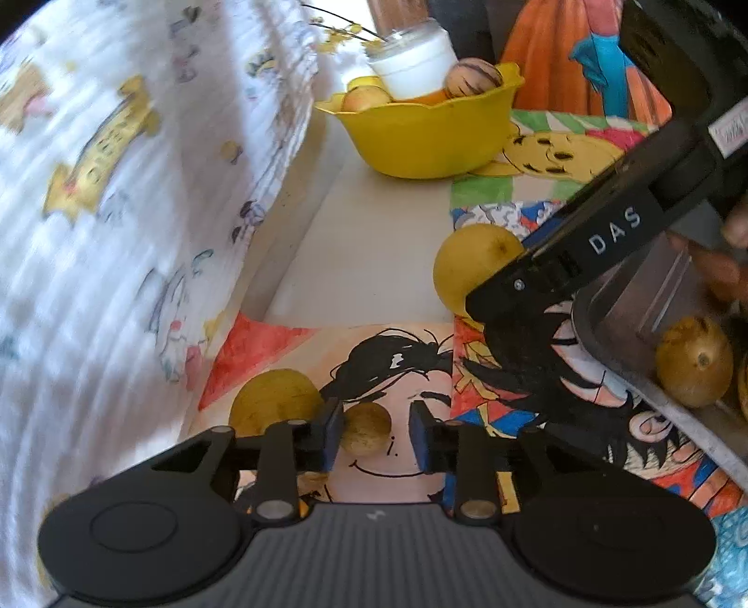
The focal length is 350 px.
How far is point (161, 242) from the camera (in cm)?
11.9
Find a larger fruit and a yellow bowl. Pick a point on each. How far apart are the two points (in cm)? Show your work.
Larger fruit: at (476, 249), depth ≈ 17.2 cm
Yellow bowl: at (448, 138), depth ≈ 26.6 cm
Offset across the image ≈ 12.4 cm
Depth offset = 26.6 − 17.2 = 9.4 cm
Total distance = √(offset across the image² + depth offset²) = √(12.4² + 9.4²) = 15.6 cm
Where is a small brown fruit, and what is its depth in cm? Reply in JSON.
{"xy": [367, 429], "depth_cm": 15.9}
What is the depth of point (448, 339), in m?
0.208
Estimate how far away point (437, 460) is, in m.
0.102
